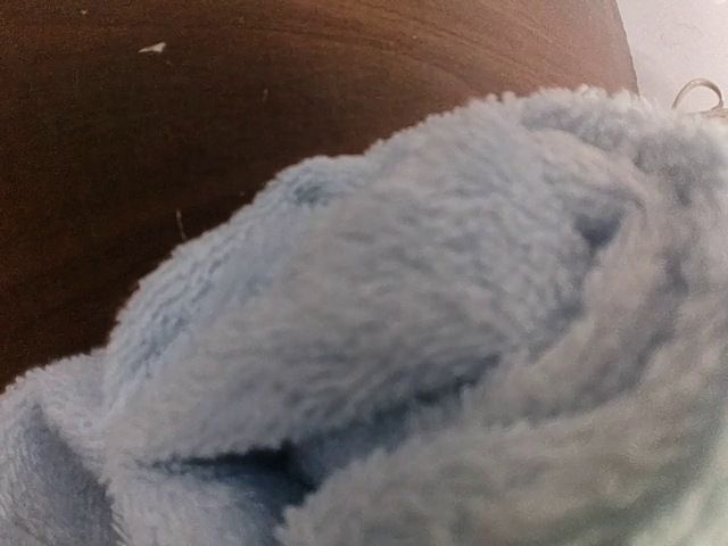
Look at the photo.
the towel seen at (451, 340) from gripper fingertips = 0.067 m
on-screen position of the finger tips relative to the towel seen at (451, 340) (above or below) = below
